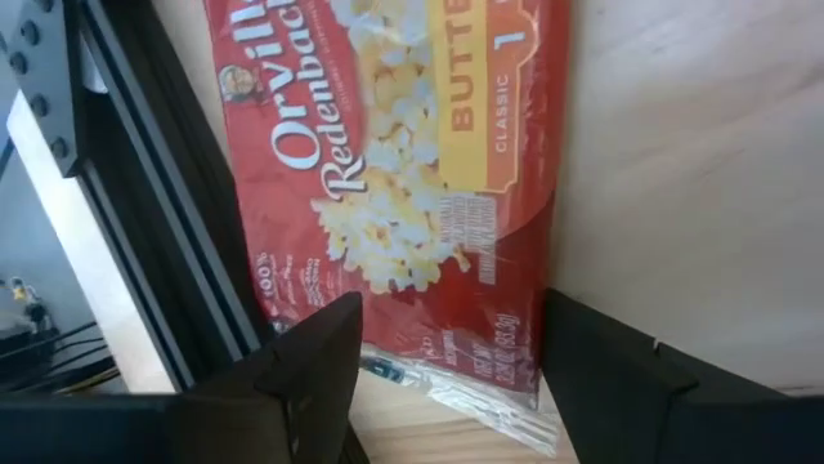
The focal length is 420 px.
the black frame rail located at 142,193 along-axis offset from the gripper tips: 5 cm
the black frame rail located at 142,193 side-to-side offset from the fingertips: left 11 cm
